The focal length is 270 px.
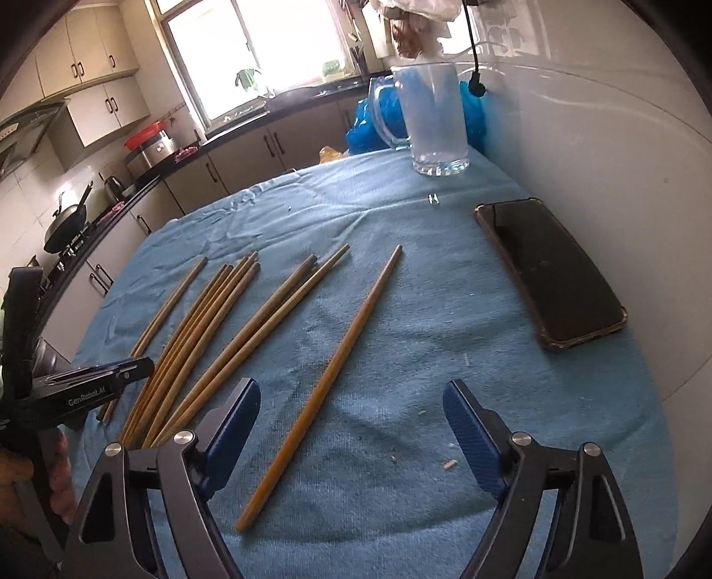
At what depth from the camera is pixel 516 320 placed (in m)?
0.155

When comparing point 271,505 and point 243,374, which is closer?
point 271,505

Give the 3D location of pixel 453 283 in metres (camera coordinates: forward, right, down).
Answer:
(0.189, 0.075, -0.017)

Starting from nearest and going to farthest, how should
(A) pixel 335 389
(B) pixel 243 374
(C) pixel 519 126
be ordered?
(A) pixel 335 389, (B) pixel 243 374, (C) pixel 519 126

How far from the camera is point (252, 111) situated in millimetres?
1407

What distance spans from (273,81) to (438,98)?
1.764 m

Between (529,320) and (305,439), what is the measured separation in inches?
6.28

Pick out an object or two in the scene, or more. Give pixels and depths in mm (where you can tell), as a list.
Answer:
- lone chopstick (329, 374): 163 mm
- glass mug (434, 120)

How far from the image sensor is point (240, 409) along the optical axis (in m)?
0.089

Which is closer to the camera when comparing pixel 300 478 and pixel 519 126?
pixel 300 478

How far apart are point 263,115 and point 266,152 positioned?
208mm

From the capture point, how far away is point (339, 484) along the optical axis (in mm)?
121

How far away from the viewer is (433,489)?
4.25 inches

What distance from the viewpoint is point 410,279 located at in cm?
20.2

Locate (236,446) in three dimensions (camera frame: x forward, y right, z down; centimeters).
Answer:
(8.2, -4.1, 5.0)

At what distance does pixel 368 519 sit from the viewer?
0.106 metres

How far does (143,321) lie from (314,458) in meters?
0.284

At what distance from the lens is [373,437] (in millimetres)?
135
